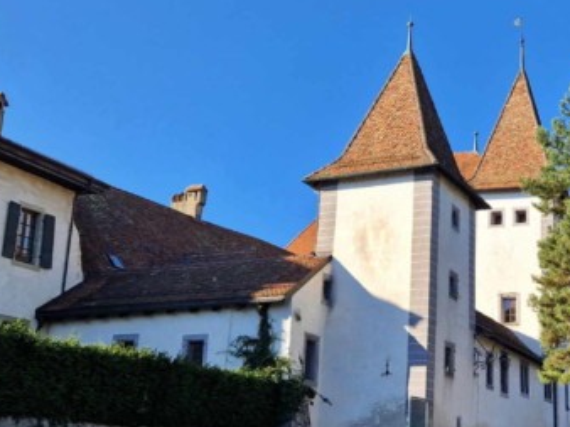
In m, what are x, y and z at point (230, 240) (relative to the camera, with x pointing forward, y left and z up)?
(39.63, 2.32, -1.22)

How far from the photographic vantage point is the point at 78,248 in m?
30.2

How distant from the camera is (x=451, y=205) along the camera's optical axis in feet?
99.9

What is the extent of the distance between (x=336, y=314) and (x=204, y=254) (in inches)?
266

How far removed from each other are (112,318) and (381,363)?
8270 mm

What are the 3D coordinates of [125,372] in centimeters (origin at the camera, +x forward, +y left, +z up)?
(1936, 332, -339)

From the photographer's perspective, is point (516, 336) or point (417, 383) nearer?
point (417, 383)

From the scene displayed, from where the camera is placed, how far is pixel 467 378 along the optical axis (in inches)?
1191

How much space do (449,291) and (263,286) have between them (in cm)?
693

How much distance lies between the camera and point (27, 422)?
1721 centimetres

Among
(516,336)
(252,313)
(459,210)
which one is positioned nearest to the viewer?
(252,313)

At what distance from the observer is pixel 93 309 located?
89.4 feet

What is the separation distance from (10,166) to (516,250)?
23.9 meters

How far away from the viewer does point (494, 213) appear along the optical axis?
42573mm

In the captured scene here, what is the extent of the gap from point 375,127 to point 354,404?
10.2 metres

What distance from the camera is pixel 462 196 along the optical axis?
31.6 m

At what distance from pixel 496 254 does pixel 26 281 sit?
897 inches

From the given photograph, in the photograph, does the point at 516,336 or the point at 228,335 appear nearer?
the point at 228,335

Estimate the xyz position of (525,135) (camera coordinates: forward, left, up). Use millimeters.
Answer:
(46471, -12991, 4246)

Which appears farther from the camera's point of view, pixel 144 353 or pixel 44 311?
pixel 44 311

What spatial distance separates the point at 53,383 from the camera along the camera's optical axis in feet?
58.1

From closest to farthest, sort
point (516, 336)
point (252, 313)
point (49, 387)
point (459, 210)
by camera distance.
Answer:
point (49, 387)
point (252, 313)
point (459, 210)
point (516, 336)

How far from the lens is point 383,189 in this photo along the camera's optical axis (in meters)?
29.6
